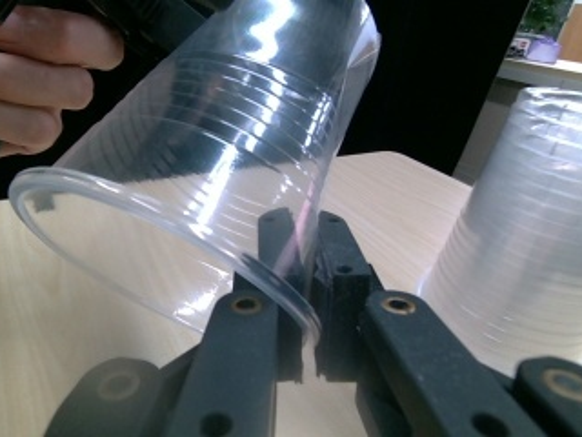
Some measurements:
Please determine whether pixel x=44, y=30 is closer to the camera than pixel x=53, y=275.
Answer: yep
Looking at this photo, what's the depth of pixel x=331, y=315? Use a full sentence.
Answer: The camera is separated from pixel x=331, y=315 by 8.0 centimetres.
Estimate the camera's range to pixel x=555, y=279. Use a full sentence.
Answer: Looking through the camera, pixel x=555, y=279 is about 14.1 centimetres away.
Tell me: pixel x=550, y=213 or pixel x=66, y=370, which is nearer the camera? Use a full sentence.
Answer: When pixel x=550, y=213 and pixel x=66, y=370 are compared by distance to the camera, the closer is pixel x=550, y=213.
